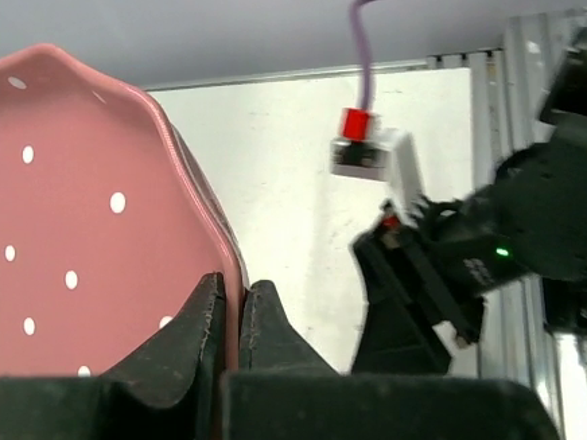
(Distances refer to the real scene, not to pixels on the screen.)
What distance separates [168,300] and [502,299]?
41.7 centimetres

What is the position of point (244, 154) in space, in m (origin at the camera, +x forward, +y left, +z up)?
(0.654, 0.061, 0.081)

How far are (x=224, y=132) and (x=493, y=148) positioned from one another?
32.1 cm

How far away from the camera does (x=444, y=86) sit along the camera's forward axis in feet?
2.094

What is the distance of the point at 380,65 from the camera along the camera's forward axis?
722 millimetres

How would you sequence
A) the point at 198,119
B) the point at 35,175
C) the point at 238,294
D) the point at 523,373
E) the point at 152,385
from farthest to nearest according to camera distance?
the point at 198,119, the point at 523,373, the point at 35,175, the point at 238,294, the point at 152,385

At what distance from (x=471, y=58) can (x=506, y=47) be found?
0.046 meters

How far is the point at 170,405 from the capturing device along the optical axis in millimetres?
58

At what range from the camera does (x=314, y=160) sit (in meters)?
0.625

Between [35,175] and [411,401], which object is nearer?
[411,401]

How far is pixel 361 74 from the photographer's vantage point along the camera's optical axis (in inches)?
26.92

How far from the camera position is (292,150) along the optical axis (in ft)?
2.095

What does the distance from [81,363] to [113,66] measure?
0.708 metres

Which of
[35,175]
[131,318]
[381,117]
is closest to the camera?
[131,318]

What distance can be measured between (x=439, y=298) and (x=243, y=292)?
8.59 inches

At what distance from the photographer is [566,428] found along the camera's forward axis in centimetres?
43.8

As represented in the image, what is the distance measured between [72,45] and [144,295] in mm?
718

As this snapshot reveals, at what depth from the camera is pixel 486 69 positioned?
0.654m

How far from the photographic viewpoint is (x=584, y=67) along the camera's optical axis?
11.10 inches

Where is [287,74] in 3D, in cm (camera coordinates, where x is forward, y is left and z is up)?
(74.5, 0.9, 20.3)

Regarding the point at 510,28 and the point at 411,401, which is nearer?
the point at 411,401

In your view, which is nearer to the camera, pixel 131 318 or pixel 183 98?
pixel 131 318

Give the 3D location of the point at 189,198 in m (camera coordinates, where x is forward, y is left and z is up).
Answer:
(0.144, 0.029, 0.006)
